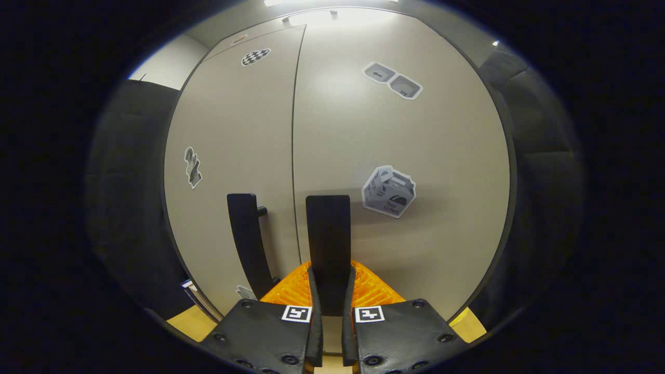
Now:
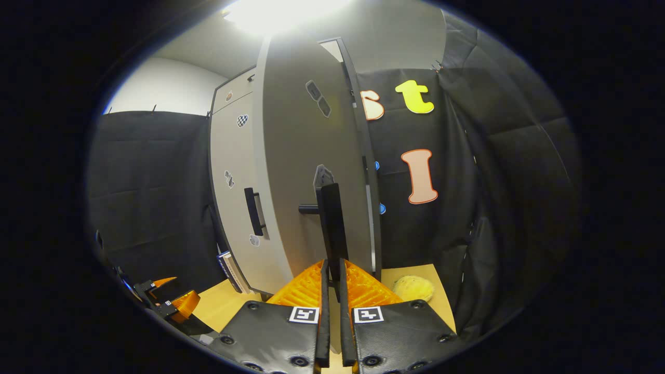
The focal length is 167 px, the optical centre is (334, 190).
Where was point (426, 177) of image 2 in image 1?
hidden
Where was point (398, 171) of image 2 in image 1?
hidden
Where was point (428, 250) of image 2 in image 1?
hidden
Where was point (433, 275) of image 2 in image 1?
hidden
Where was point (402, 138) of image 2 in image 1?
hidden
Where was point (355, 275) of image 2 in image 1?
on the gripper
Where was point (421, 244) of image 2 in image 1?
hidden
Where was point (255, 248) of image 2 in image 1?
hidden
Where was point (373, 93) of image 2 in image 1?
hidden
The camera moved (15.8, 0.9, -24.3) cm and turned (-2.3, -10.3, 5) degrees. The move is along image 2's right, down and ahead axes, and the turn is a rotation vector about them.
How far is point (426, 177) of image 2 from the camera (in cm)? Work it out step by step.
In image 1: hidden, so can't triangulate
Estimated depth ≈ 78.0 cm
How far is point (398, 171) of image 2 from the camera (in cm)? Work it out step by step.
In image 1: hidden, so can't triangulate
Estimated depth ≈ 81.5 cm
